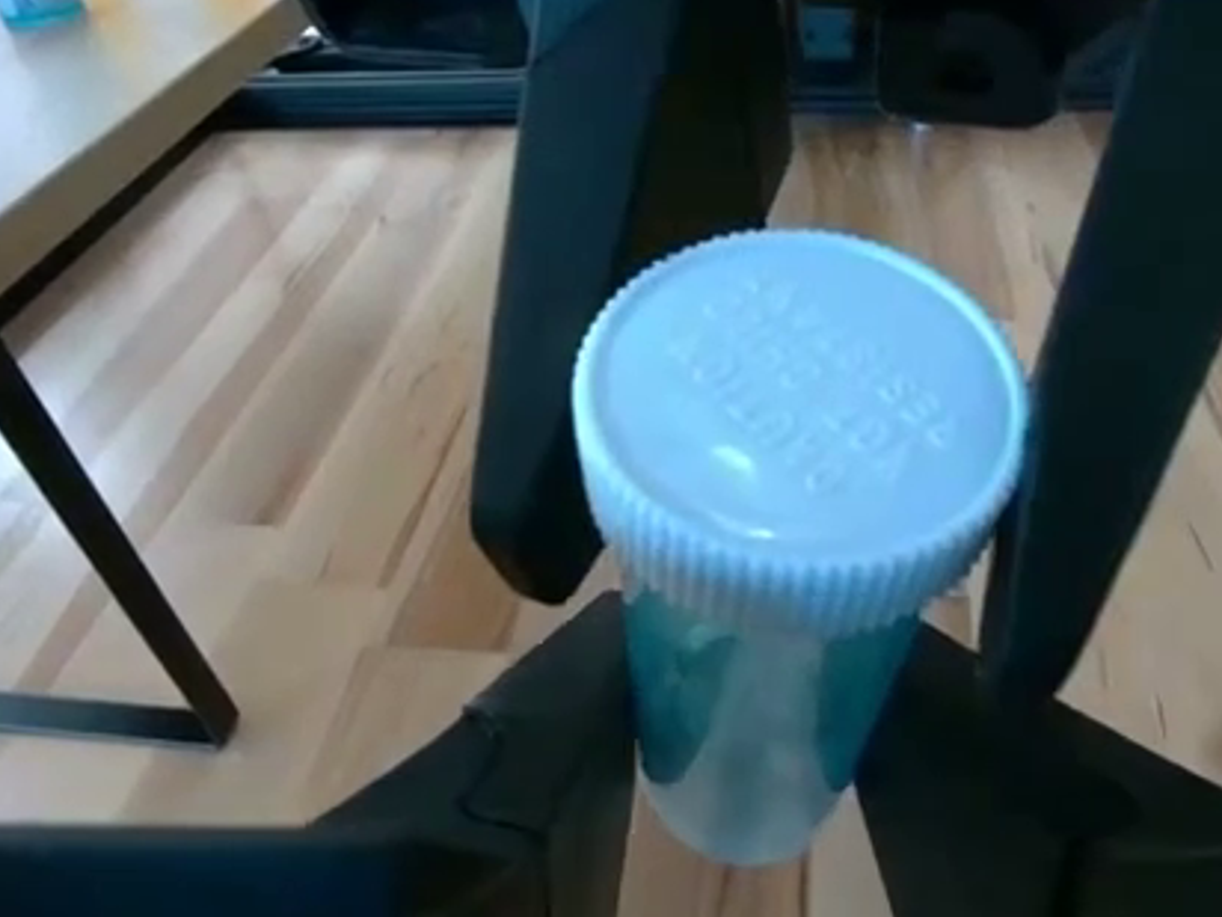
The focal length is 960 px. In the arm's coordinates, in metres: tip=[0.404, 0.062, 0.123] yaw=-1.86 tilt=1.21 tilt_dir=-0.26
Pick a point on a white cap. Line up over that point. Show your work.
White cap: pixel (802, 405)
Going straight down, the gripper lands: below the picture
Gap right in the picture ≈ 0.002 m
Gap up in the picture ≈ -0.022 m, after correcting for the viewing angle (in raw pixels, the point is above the landing spot)
Picture right, in the arm's axes = (cos(yaw), sin(yaw)) = (cos(-1.86), sin(-1.86)) = (-0.285, -0.958)
Picture up, in the arm's axes = (-sin(yaw), cos(yaw)) = (0.958, -0.285)
Move = gap right * picture right + gap up * picture up = 0.002 * (-0.285, -0.958) + (-0.022) * (0.958, -0.285) = (-0.022, 0.004) m
Target = tip + move = (0.404, 0.062) + (-0.022, 0.004) = (0.382, 0.066) m
Distance to move = sqrt((-0.022)^2 + 0.004^2) = 0.022 m
Lined up before moving (within 0.02 m)? 0.022 >= 0.02, so no
